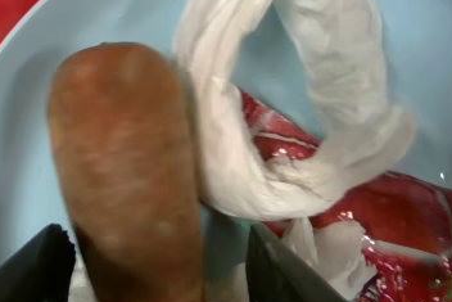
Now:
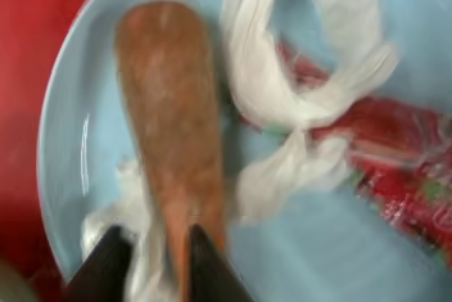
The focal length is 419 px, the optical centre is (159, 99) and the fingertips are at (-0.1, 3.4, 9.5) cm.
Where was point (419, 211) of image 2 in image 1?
out of view
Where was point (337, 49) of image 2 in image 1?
[328, 109]
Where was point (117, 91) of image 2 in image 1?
[55, 179]
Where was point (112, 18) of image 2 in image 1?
[46, 67]
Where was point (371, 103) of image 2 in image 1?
[378, 178]
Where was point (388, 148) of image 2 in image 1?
[404, 235]
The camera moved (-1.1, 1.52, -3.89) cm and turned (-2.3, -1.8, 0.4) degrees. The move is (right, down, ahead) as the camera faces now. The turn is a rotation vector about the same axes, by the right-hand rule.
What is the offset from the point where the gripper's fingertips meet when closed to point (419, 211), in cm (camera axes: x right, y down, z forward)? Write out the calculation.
Same point in image 1: out of view, so can't triangulate
Depth by eye ≈ 14.4 cm
Right of the camera = (x − centre x) × depth / focal length = (419 − 159) × 14.4 / 419 = 8.9 cm
Down from the camera = (y − centre y) × depth / focal length = (211 − 99) × 14.4 / 419 = 3.8 cm
Offset = (right, down, depth) − fingertips = (8.9, 3.8, 14.4) − (-0.1, 3.4, 9.5) = (9.0, 0.4, 4.9) cm
Would the fingertips close on that exact spot? no
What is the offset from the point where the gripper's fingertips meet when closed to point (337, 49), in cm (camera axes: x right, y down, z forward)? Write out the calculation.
Same point in image 1: (328, 109)
Lens distortion: small
Corrected for the turn = (328, 109) rotated by (2.3, 1.8, -0.4) degrees = (343, 91)
Parallax in y = 91 − 49 = 42 px
Pixels from centre = 91 − 99 = -8 px
Depth = (focal length × move down − pixels from centre × move ahead) / parallax = (419 × 1.52 − (-8) × (-3.89)) / 42 = (636.88 − 31.12) / 42 = 605.76 / 42 = 14.4 cm
Right of the camera = (x − centre x) × depth / focal length = (337 − 159) × 14.4 / 419 = 6.1 cm
Down from the camera = (y − centre y) × depth / focal length = (49 − 99) × 14.4 / 419 = -1.7 cm
Offset = (right, down, depth) − fingertips = (6.1, -1.7, 14.4) − (-0.1, 3.4, 9.5) = (6.2, -5.1, 4.9) cm
Would the fingertips close on that exact spot? no
